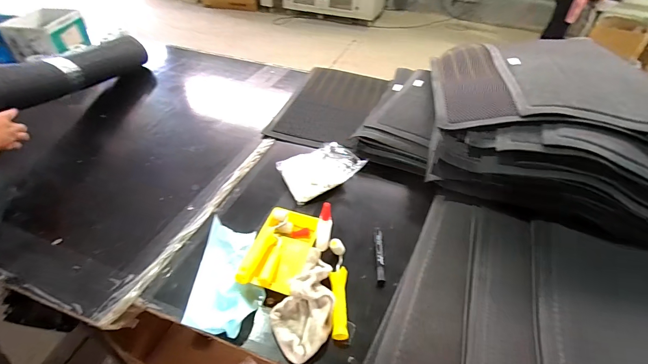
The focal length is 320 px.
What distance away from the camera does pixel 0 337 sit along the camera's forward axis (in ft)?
3.347

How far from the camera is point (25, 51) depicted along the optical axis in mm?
1246

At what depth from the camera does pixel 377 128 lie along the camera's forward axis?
3.357ft

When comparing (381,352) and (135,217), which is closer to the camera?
(381,352)

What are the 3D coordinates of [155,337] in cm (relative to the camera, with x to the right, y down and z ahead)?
(-65.5, 60.6, 125.7)

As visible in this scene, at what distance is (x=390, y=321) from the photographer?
580 mm

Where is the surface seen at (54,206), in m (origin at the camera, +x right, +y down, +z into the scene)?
(-0.594, 0.053, 0.710)

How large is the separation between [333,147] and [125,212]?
533 millimetres

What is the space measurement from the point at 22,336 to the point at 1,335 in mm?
73

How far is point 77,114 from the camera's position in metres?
1.148

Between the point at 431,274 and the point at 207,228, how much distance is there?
1.616 feet

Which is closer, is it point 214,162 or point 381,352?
point 381,352

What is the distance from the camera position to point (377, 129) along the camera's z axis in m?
1.019

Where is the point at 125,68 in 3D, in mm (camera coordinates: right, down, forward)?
(-816, -466, 1328)

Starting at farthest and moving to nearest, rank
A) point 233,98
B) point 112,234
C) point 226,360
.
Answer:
point 226,360
point 233,98
point 112,234

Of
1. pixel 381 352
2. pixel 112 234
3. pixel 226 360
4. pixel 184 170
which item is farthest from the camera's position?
pixel 226 360

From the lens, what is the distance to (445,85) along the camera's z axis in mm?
1029

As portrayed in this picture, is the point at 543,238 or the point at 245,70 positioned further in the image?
the point at 245,70

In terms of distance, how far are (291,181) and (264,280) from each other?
1.039 ft

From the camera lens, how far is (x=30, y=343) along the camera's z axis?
1128 mm

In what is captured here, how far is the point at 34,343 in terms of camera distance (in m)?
1.144

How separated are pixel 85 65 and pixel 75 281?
88.3cm

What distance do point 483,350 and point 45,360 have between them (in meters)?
1.532
